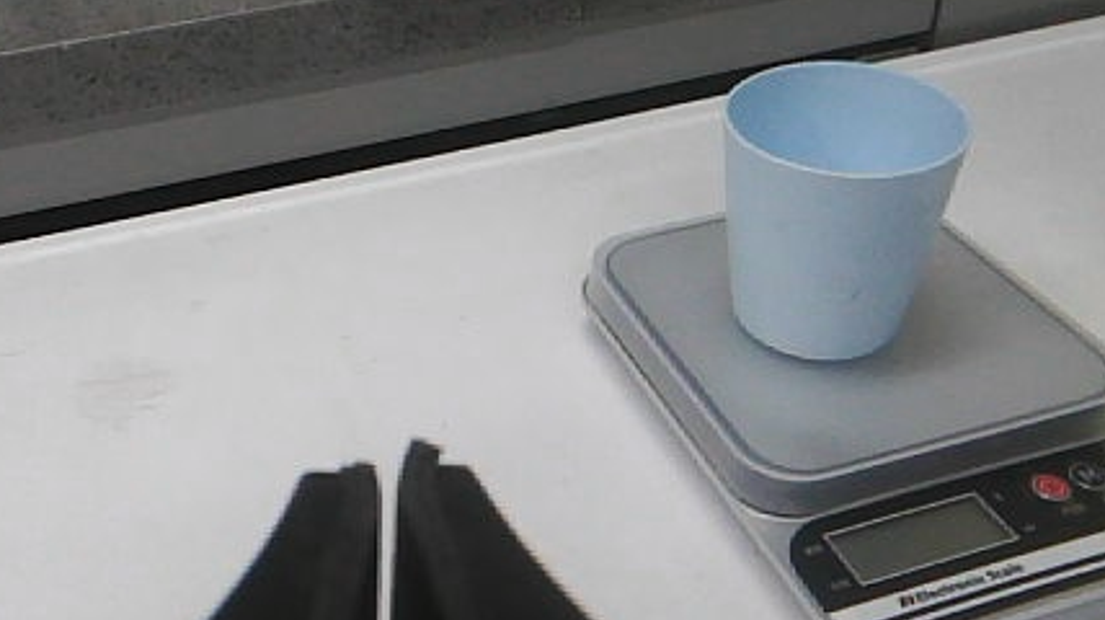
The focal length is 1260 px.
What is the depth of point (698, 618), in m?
0.397
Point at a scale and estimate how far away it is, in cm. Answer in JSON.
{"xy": [953, 484], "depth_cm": 41.0}
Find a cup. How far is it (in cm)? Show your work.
Pixel: (845, 148)
Edges: (846, 63), (846, 357)
Apparent span = 357 − 63 = 294 px
Physical span ≈ 10.1 cm
Depth = focal length × physical span / apparent span = 1260 × 10.1 / 294 = 43.3 cm
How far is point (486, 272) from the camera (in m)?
0.558
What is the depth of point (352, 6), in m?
0.583
